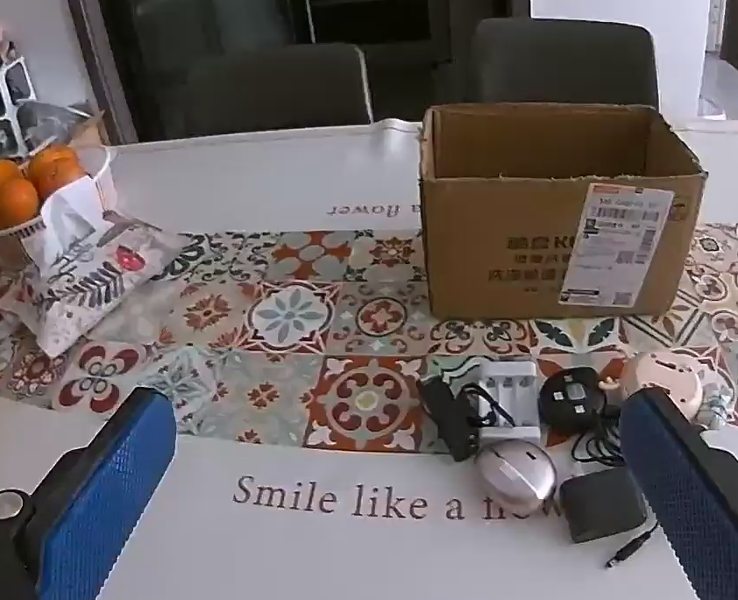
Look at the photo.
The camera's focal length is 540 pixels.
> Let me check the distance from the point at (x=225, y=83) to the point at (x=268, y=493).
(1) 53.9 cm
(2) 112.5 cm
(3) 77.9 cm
(3) 77.9 cm
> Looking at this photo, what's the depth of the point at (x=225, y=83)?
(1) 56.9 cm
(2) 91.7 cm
(2) 91.7 cm
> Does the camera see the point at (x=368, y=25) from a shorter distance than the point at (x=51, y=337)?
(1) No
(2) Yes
(1) No
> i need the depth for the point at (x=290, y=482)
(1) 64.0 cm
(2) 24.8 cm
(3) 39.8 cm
(3) 39.8 cm
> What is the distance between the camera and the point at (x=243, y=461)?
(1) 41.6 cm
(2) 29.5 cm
(1) 41.6 cm
